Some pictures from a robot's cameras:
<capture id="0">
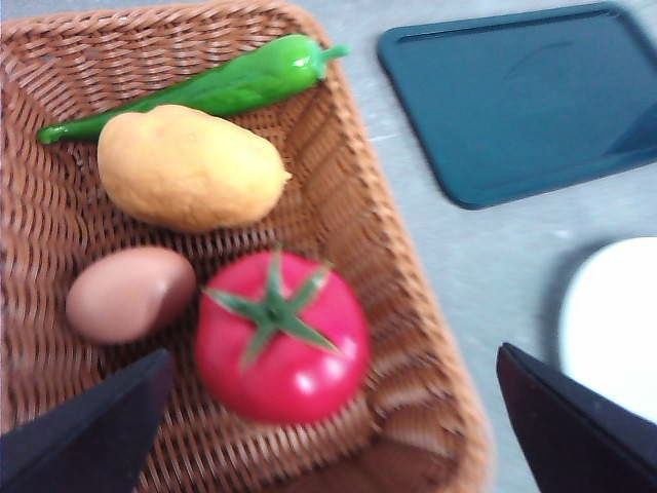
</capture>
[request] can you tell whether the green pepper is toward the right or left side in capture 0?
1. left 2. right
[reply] 1.
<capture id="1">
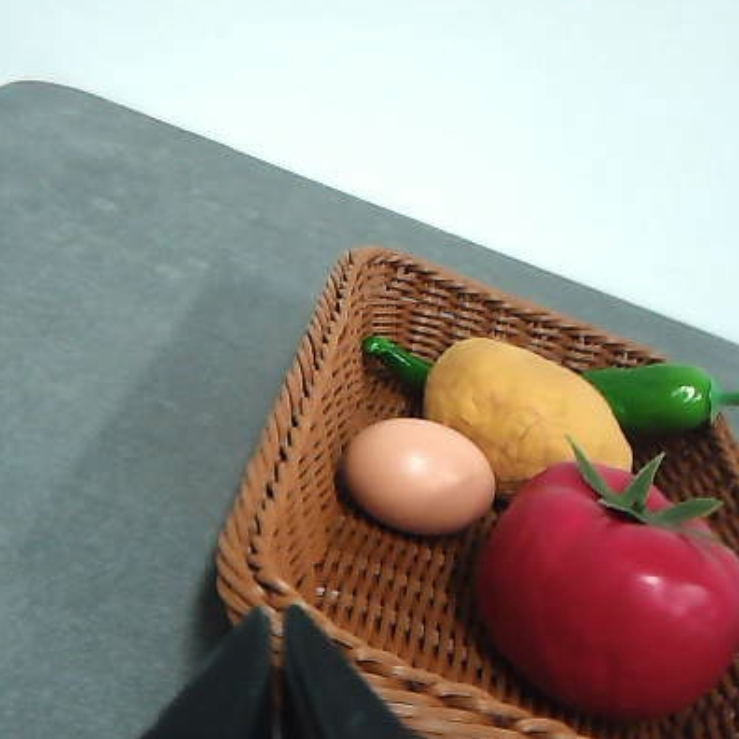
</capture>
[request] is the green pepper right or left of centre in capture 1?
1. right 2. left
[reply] 1.
